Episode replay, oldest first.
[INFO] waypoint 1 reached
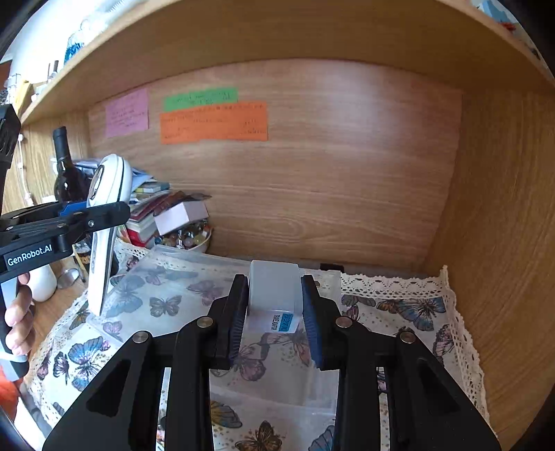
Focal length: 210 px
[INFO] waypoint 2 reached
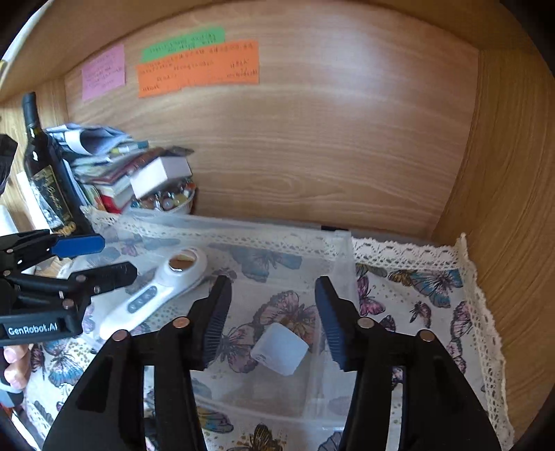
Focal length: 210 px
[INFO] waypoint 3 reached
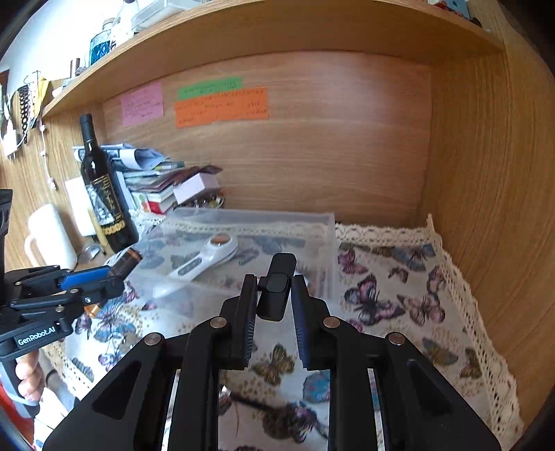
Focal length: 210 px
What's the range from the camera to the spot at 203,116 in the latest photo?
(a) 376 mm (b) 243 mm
(a)
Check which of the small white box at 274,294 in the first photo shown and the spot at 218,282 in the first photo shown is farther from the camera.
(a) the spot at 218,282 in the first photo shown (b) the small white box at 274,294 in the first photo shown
(a)
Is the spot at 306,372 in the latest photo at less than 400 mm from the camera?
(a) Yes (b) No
(a)
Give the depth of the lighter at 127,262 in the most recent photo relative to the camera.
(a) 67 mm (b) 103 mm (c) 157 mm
(c)
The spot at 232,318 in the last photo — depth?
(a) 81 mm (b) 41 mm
(a)
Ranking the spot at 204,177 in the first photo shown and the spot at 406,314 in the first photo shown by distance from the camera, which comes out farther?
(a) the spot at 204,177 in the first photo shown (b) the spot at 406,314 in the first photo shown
(a)
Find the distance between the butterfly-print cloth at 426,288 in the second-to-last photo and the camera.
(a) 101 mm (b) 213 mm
(b)
